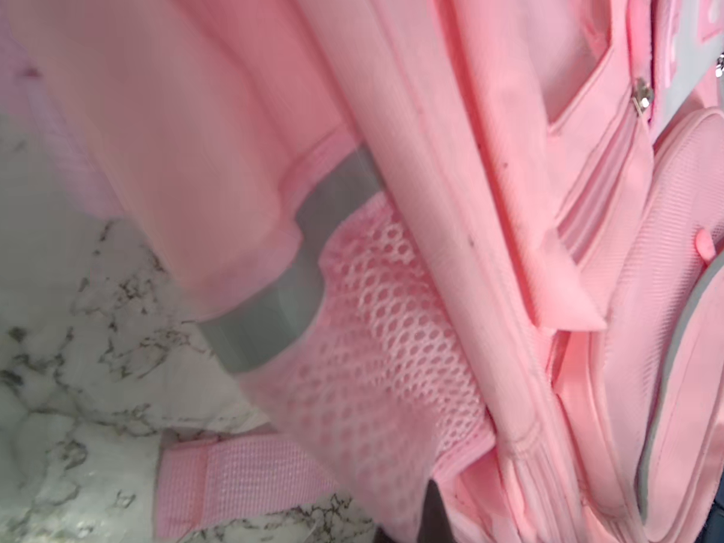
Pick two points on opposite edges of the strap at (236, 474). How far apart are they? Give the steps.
Actual span ≈ 2.7 cm
Edge pixels: (227, 439), (248, 517)
Apparent span = √((248 - 227)² + (517 - 439)²) = 81 px
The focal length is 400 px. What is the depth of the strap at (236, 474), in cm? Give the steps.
Depth = focal length · actual span / apparent span = 400 · 2.7 / 81 = 13.3 cm
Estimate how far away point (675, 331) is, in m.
0.217
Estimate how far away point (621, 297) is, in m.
0.169
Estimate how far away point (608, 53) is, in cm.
14.9
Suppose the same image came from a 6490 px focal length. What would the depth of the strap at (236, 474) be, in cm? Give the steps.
Depth = focal length · actual span / apparent span = 6490 · 2.7 / 81 = 216.3 cm
